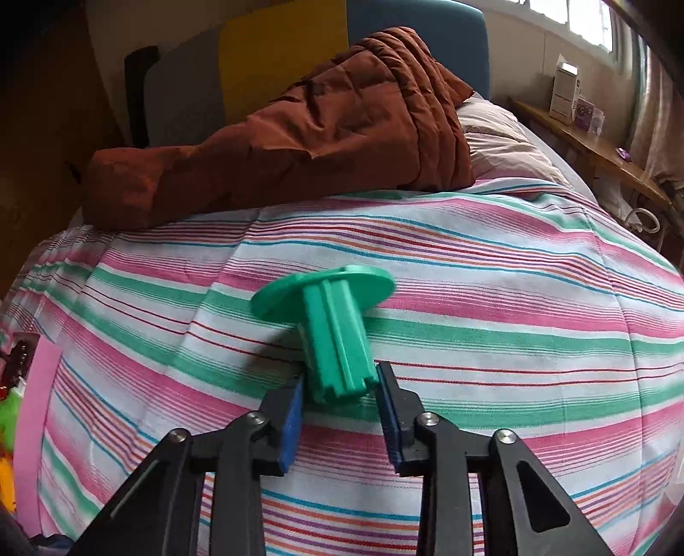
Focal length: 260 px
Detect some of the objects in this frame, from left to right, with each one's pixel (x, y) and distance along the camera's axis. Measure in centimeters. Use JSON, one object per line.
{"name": "brown puffer jacket", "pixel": [381, 114], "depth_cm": 19.3}
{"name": "beige pillow", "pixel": [499, 147], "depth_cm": 24.6}

